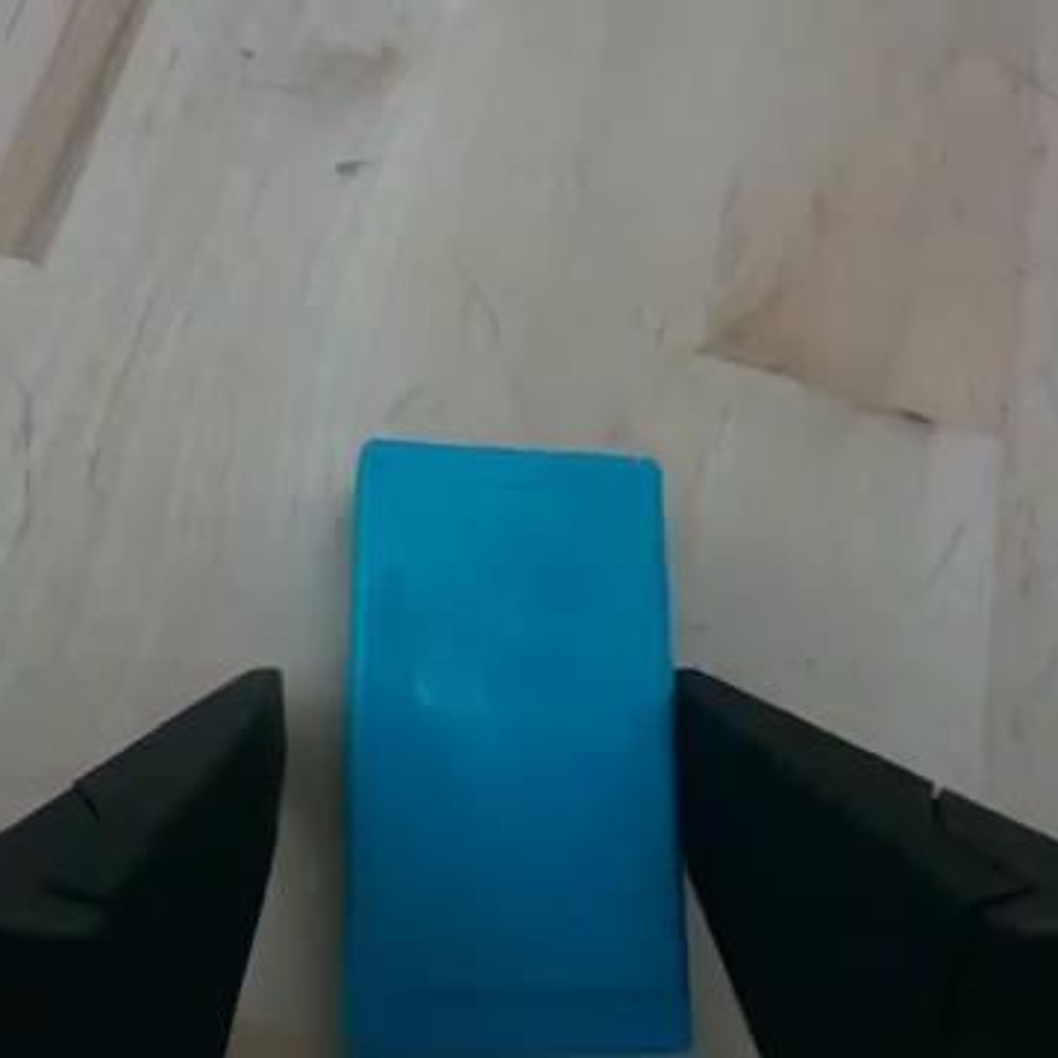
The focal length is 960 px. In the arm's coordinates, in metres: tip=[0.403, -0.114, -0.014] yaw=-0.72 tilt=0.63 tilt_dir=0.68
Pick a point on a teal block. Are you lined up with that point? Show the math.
Teal block: pixel (506, 733)
Where the gripper would land if it went straight down: (478, 704)
Offset right in the image ≈ 0.000 m
Offset up in the image ≈ -0.004 m
Image right, in the arm's axes = (cos(yaw), sin(yaw)) = (cos(-0.72), sin(-0.72)) = (0.752, -0.659)
Image up, in the arm's axes = (-sin(yaw), cos(yaw)) = (0.659, 0.752)
Move = offset right × image right + offset up × image up = 0.000 × (0.752, -0.659) + (-0.004) × (0.659, 0.752) = (-0.003, -0.003) m
Target = tip + move = (0.403, -0.114) + (-0.003, -0.003) = (0.400, -0.117) m
Length of the move = √((-0.003)² + (-0.003)²) = 0.004 m
Lined up (within 0.02 m)? 0.004 < 0.02, so yes
